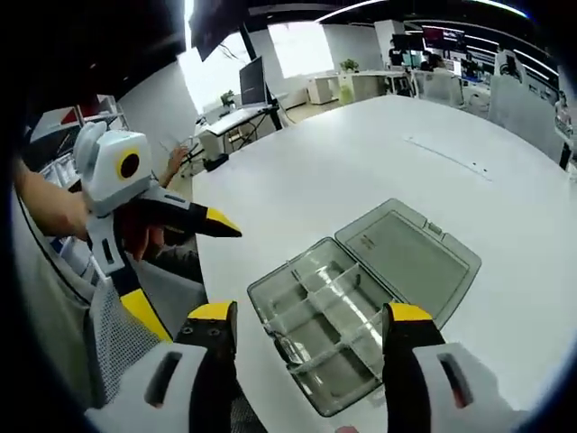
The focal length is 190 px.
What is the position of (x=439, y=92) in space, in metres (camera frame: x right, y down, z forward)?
(1.375, -1.277, 1.213)

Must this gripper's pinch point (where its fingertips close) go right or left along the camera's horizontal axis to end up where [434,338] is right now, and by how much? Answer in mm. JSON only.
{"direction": "right", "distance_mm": 49}

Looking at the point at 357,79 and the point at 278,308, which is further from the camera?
the point at 357,79

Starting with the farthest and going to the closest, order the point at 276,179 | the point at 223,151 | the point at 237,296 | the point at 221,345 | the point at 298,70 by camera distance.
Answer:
1. the point at 298,70
2. the point at 223,151
3. the point at 276,179
4. the point at 237,296
5. the point at 221,345

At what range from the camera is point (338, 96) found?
12.963 feet

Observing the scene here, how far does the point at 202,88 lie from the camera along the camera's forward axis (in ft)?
9.950

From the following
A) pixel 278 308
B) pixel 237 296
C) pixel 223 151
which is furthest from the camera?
pixel 223 151

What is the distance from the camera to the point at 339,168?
0.410 metres

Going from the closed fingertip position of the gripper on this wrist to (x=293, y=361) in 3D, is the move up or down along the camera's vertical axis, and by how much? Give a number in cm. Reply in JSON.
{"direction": "down", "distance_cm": 7.4}

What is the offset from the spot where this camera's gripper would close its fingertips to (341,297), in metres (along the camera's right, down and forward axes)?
(0.034, 0.037, 0.082)

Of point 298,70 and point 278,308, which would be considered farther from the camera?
point 298,70

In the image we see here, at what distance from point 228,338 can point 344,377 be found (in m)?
0.149

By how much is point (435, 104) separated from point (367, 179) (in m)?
0.854

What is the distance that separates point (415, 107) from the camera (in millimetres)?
659

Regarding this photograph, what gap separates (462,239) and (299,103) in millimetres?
5245

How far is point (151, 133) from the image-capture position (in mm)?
2922

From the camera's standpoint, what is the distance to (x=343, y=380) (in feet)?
0.459

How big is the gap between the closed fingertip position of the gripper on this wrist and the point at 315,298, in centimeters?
5.2

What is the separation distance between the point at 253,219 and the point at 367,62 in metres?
6.420

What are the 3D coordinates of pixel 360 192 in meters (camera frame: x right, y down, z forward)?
(0.105, -0.049, 0.335)

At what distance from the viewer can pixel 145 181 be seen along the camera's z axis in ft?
0.484

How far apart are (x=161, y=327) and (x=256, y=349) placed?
0.136m

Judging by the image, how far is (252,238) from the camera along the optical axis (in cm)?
32.2

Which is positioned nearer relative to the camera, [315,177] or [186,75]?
[315,177]

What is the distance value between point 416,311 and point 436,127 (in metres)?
0.658

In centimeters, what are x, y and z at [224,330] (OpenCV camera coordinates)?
(-3.7, 5.3, 7.4)

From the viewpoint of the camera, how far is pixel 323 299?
187 millimetres
